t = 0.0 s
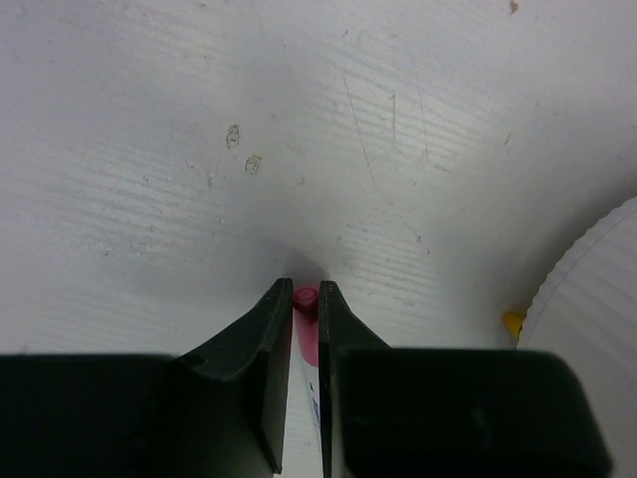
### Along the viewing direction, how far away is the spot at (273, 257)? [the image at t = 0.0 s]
5.8 in.

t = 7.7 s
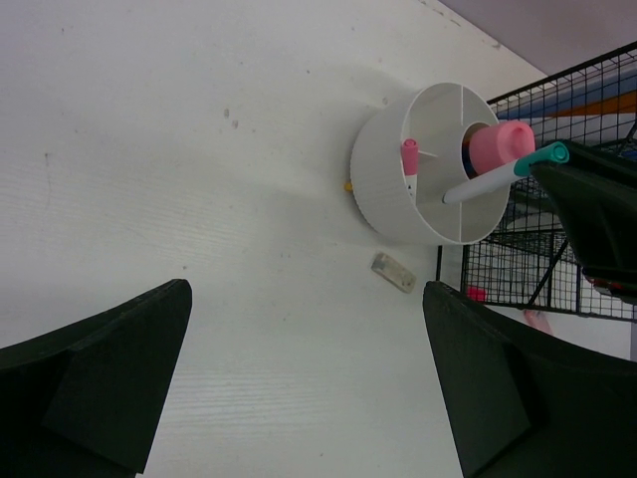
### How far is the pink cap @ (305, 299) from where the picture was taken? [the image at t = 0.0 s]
5.7 in.

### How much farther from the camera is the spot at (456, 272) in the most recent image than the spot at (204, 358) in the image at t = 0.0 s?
15.7 in.

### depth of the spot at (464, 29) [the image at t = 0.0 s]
4.8 in.

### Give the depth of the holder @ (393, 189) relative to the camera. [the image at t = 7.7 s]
12.9 in.

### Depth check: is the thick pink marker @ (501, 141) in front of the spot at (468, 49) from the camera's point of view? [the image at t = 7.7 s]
Yes.

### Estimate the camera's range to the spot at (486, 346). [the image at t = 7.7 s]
3.7 in.

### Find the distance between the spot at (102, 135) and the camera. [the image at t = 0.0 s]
4.9 in.

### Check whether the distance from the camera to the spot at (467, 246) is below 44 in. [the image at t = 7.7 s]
Yes.

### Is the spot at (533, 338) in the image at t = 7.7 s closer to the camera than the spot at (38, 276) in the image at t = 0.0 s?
Yes.

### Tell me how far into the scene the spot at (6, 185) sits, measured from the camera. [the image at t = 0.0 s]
5.0 in.

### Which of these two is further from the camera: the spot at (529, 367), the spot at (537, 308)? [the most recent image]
The spot at (537, 308).

